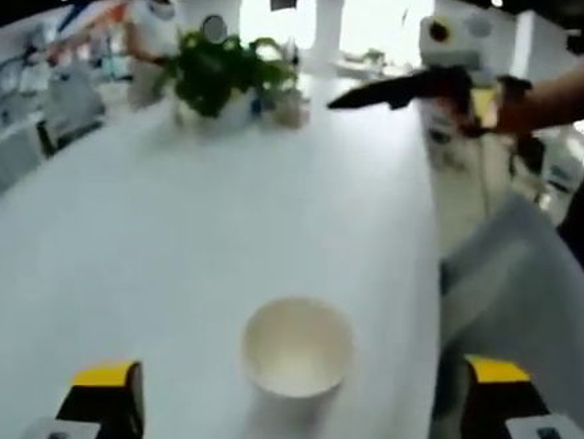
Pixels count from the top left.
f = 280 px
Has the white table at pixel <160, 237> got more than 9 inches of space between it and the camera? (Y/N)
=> Y.
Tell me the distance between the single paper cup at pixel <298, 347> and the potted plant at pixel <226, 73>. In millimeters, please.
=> About 689 millimeters.
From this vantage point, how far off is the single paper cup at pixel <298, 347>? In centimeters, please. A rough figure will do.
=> About 17 centimeters.
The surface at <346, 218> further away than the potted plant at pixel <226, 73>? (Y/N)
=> N.
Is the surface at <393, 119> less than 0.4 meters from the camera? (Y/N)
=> N.
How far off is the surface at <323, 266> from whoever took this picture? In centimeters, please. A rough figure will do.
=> About 37 centimeters.
